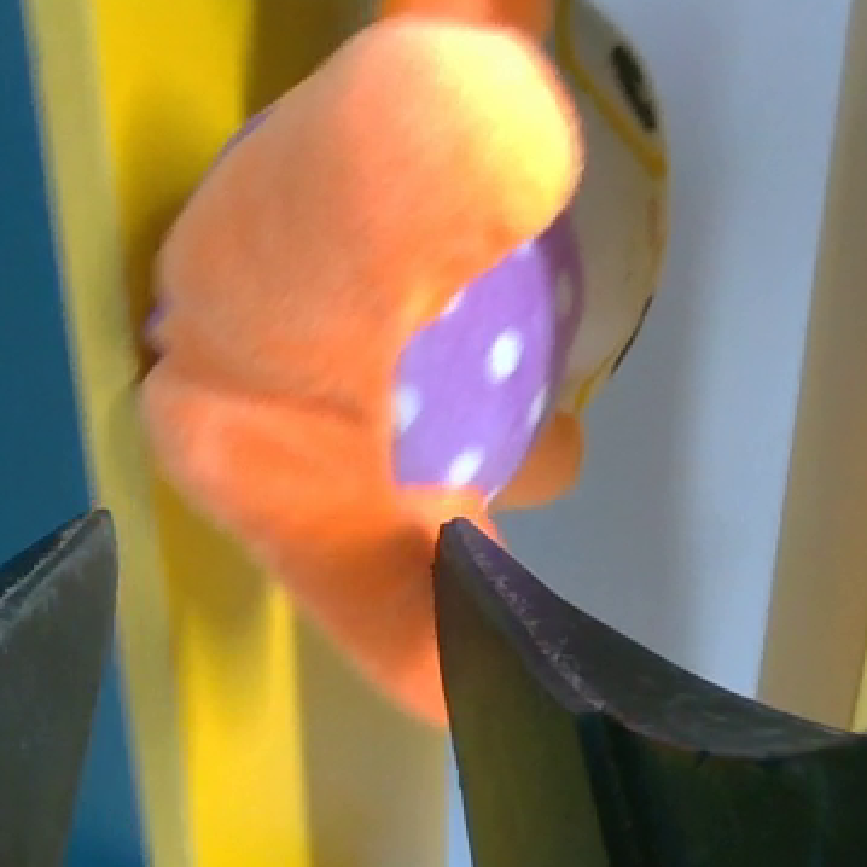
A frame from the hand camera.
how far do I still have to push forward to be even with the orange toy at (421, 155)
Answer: Looks like 2.4 cm.
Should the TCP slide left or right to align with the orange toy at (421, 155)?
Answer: Confirmed: right.
